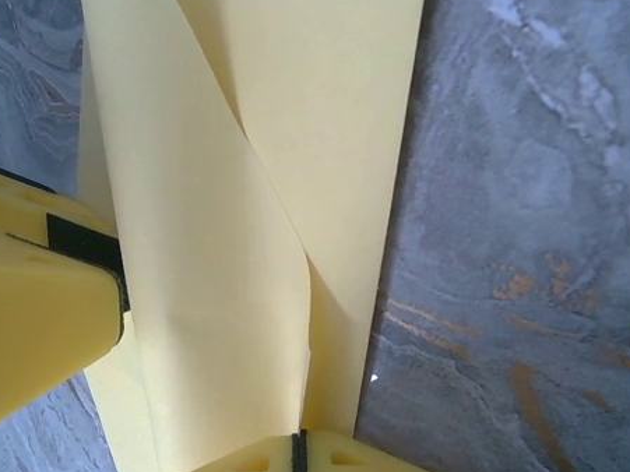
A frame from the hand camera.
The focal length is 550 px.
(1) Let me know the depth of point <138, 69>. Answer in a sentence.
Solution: It's 108 millimeters away.
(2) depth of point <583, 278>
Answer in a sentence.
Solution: That's 67 millimeters.
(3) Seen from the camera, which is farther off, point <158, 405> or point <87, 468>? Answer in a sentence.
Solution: Point <87, 468> is farther.
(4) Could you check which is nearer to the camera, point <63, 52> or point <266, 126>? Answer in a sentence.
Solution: Pretty sure it's point <266, 126>.
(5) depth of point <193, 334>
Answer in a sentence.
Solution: The camera is 107 millimeters from point <193, 334>.
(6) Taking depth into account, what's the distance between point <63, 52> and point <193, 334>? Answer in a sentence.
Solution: My estimate is 86 millimeters.
